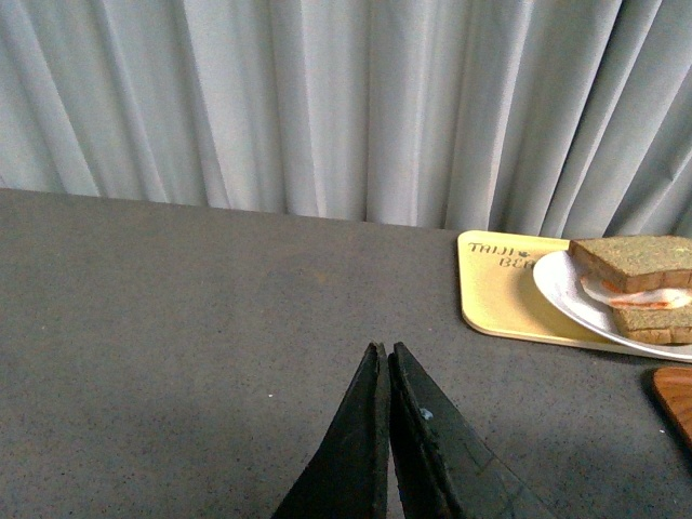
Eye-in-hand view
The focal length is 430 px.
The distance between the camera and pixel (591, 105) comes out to 0.53m.
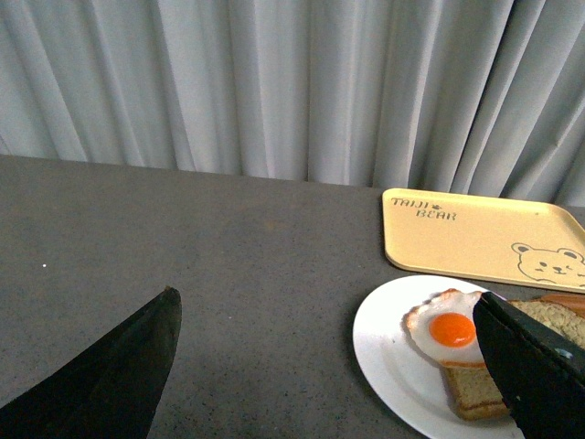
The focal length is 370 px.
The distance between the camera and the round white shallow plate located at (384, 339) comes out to 0.38m.
